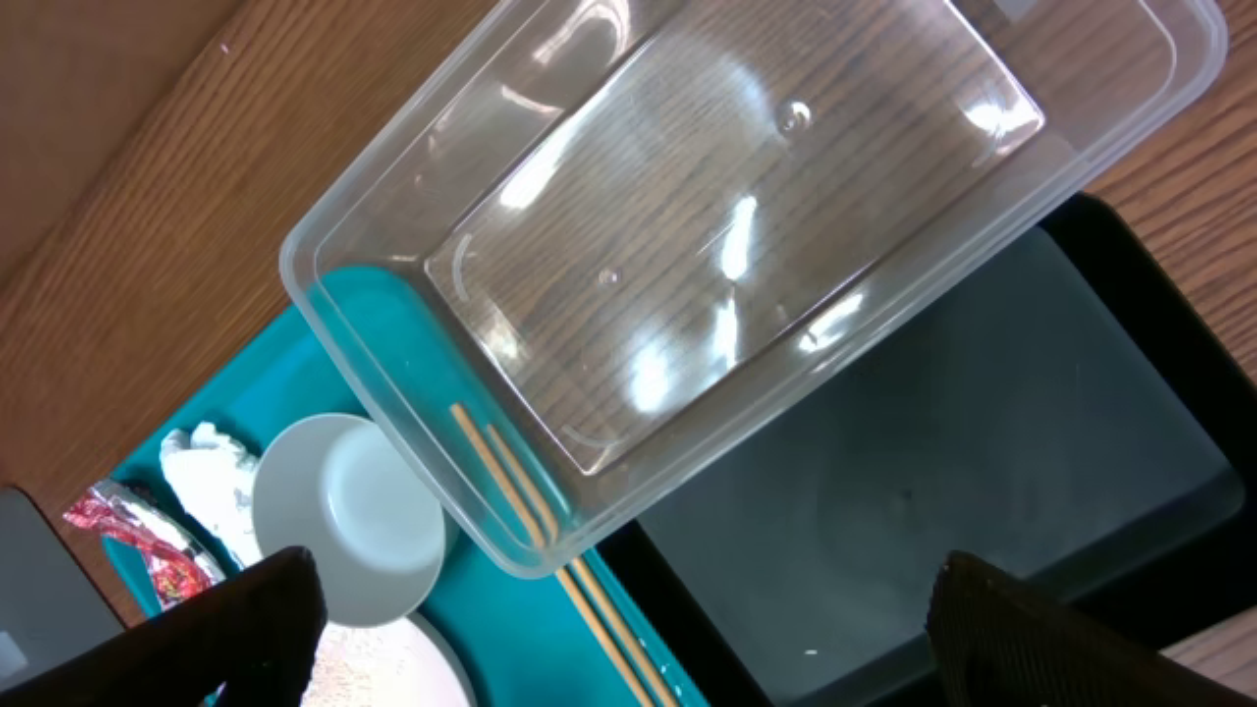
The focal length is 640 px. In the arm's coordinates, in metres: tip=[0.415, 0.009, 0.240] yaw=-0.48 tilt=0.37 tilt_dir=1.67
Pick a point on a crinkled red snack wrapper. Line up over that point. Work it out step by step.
Crinkled red snack wrapper: pixel (110, 511)
Spot straight below the gripper: (723, 363)
Gap right in the picture ≈ -0.374 m
Gap up in the picture ≈ -0.101 m
Picture right, in the arm's axes = (cos(yaw), sin(yaw)) = (cos(-0.48), sin(-0.48)) = (0.887, -0.462)
Picture up, in the arm's axes = (-sin(yaw), cos(yaw)) = (0.462, 0.887)
Move = gap right · picture right + gap up · picture up = -0.374 · (0.887, -0.462) + (-0.101) · (0.462, 0.887) = (-0.378, 0.083) m
Goal = tip + move = (0.415, 0.009) + (-0.378, 0.083) = (0.037, 0.092) m
Length of the move = √((-0.378)² + 0.083²) = 0.387 m
Lined up before moving (within 0.02 m)? 0.387 ≥ 0.02, so no
